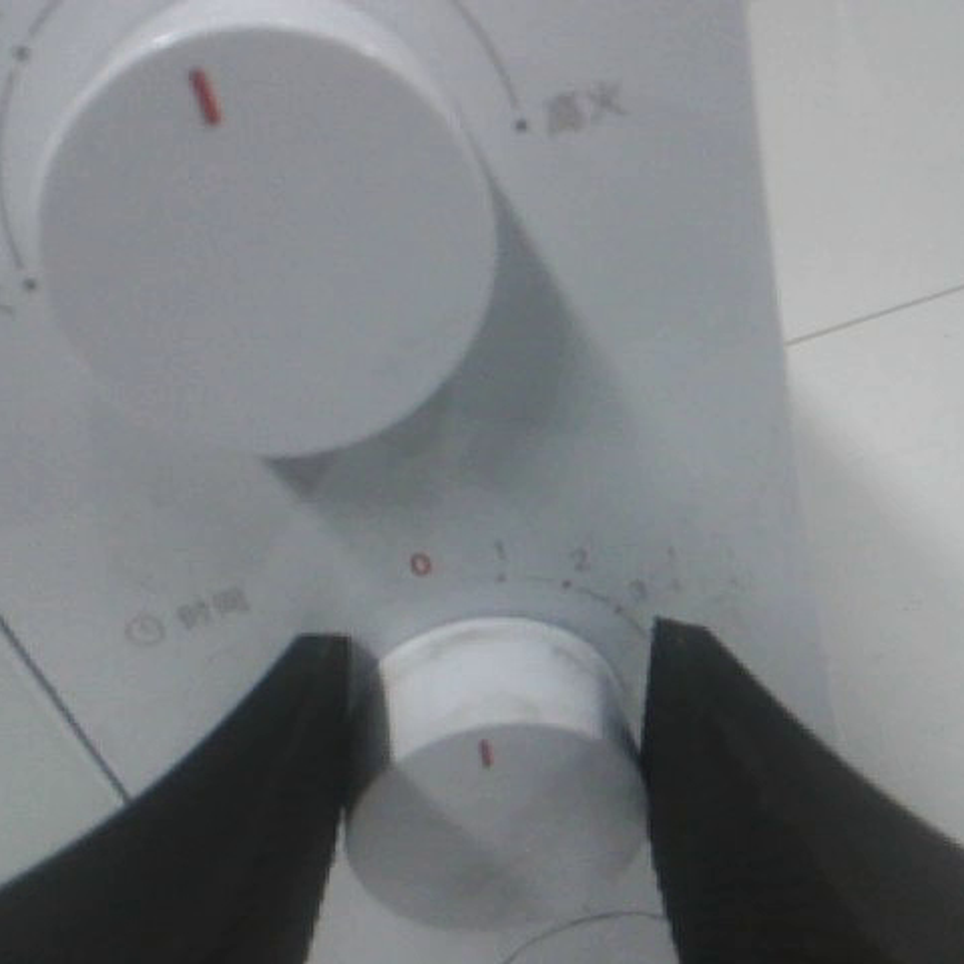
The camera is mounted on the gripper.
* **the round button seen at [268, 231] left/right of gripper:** left
